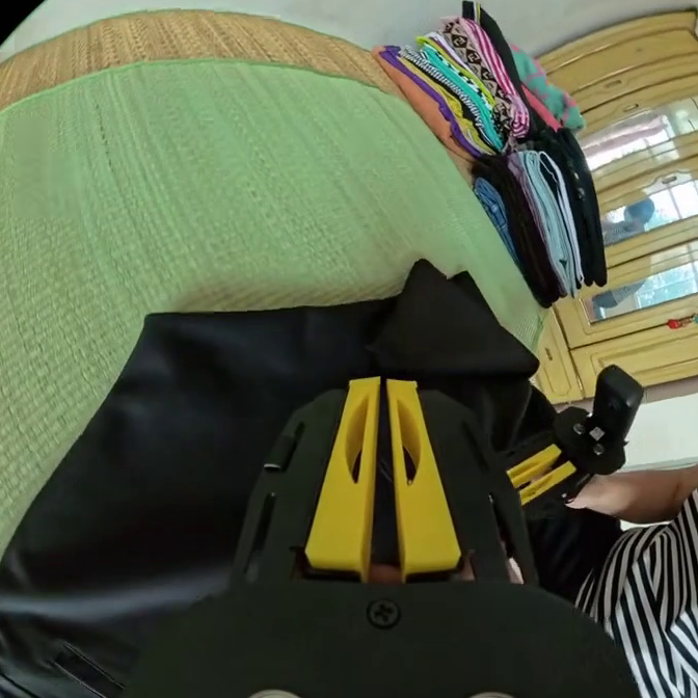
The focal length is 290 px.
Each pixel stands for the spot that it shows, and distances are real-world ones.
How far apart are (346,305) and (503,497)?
200 mm

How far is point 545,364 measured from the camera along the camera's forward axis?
5.205 feet

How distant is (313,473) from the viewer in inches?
3.13

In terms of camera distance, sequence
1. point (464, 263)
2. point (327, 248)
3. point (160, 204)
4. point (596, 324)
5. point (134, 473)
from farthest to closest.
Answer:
point (596, 324), point (464, 263), point (327, 248), point (160, 204), point (134, 473)

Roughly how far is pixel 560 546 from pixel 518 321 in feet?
1.408

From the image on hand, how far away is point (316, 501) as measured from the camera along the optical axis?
71mm

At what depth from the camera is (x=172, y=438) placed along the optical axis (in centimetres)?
15.7

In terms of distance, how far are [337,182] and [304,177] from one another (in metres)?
0.046

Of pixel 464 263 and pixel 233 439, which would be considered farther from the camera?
pixel 464 263

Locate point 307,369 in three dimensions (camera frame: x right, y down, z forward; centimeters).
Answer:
(-3.1, 1.5, 22.1)

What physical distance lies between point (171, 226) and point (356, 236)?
0.636 ft

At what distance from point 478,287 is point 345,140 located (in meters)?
0.315

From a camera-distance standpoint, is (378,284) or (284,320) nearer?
(284,320)

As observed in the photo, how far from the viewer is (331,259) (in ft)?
0.963

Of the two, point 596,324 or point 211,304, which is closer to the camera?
point 211,304

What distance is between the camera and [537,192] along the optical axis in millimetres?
556

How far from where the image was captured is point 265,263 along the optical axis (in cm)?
24.7

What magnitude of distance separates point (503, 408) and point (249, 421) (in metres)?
0.295

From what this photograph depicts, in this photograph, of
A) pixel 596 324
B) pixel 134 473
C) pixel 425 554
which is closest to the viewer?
pixel 425 554

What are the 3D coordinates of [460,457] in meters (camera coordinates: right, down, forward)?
(0.034, 0.032, 0.079)

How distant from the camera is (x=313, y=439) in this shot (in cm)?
9.1

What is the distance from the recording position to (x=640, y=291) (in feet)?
3.297

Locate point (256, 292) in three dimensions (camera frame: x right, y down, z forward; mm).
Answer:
(-76, -47, 234)
